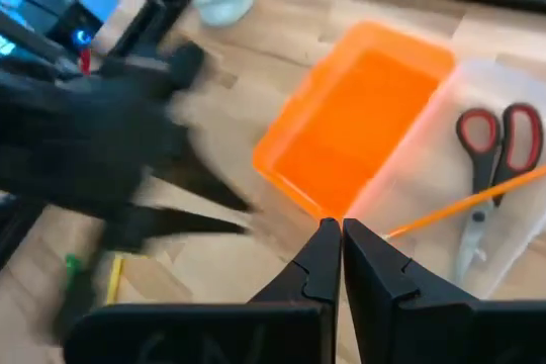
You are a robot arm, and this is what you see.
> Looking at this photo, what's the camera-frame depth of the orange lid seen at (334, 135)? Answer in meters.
Somewhere near 0.384 m.
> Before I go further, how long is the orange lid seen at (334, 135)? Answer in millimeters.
My estimate is 225 mm.
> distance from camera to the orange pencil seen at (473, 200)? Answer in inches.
I'd estimate 11.9 in.
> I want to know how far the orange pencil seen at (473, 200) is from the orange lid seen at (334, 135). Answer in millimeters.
Somewhere around 165 mm.
